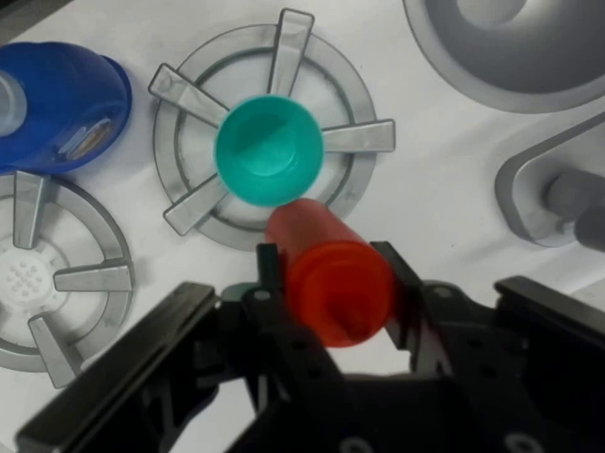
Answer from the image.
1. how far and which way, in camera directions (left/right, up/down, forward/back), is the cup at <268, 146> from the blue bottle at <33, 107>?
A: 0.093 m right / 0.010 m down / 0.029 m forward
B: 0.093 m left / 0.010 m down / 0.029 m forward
A: 0.093 m right / 0.010 m down / 0.029 m forward
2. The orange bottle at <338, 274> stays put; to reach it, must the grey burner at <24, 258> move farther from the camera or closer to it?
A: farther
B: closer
B: closer
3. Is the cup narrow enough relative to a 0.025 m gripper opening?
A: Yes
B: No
B: No
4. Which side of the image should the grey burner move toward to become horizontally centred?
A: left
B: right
B: right
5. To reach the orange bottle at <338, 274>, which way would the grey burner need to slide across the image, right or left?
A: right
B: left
A: right
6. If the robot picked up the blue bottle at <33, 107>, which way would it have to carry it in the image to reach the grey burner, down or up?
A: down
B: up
A: down
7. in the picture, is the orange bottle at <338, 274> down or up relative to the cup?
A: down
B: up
A: down
